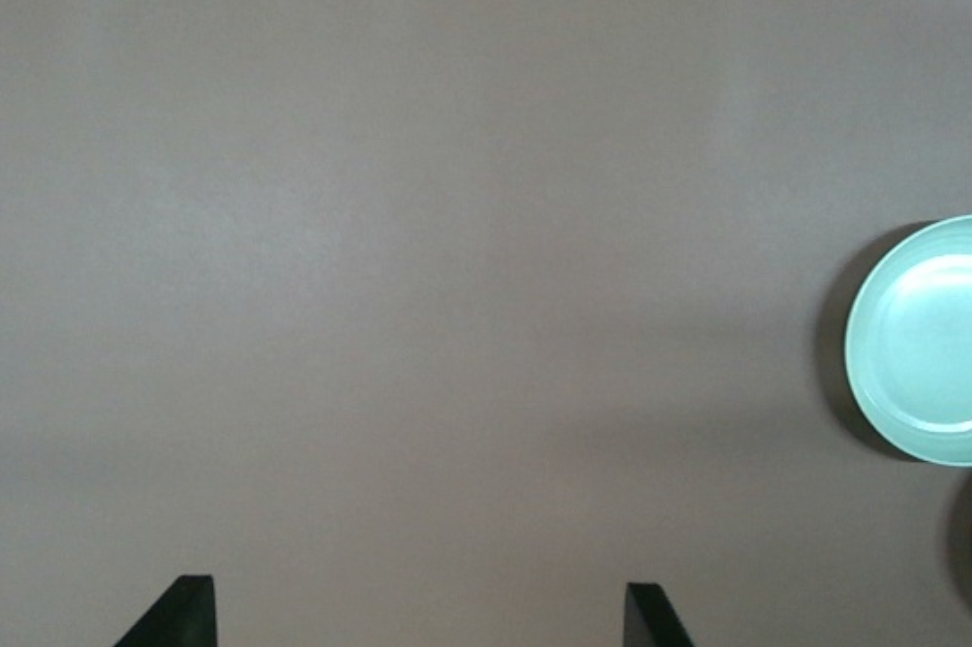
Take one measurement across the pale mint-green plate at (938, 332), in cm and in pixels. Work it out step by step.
Actual size ~ 19.1 cm
Edges: (938, 223), (938, 461)
Size in the image = 461 - 223 = 238 px
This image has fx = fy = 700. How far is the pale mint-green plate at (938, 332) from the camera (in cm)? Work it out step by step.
Distance = focal length * actual size / size in the image = 700 * 19.1 / 238 = 56.2 cm
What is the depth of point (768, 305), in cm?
56.4
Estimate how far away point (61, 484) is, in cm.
59.4
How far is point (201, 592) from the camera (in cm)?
14.5
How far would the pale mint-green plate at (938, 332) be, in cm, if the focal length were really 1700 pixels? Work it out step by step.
Distance = focal length * actual size / size in the image = 1700 * 19.1 / 238 = 136.4 cm
